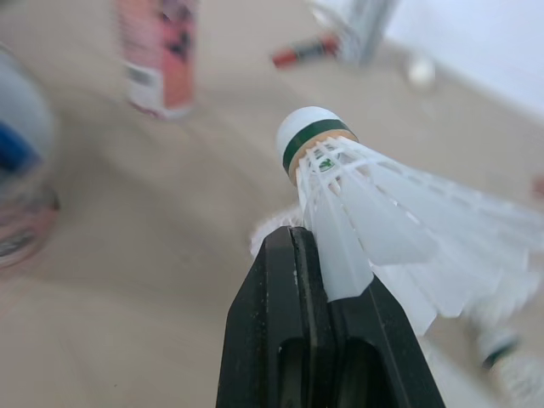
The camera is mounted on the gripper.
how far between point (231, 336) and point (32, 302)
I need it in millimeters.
200 mm
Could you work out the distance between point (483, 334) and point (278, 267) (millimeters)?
237 mm
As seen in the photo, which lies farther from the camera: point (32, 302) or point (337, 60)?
point (337, 60)
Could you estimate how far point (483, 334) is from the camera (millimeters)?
234 mm
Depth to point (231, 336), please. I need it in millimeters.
60 mm
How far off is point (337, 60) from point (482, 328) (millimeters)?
395 mm
